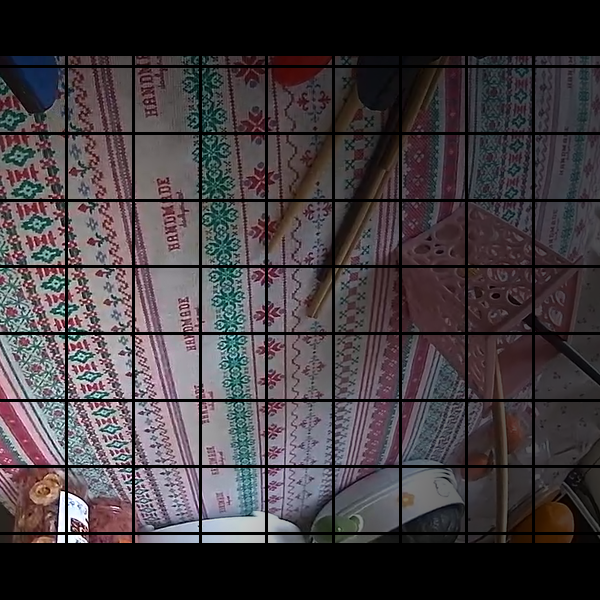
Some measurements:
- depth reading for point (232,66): 0.172 m
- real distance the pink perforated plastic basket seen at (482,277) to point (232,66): 0.170 m
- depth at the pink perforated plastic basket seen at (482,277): 0.221 m
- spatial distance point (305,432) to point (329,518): 0.093 m
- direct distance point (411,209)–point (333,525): 0.274 m
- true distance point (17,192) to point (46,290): 0.057 m
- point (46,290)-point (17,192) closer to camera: Point (17,192)
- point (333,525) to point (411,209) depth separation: 0.089 m
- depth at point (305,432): 0.343 m
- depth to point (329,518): 0.352 m
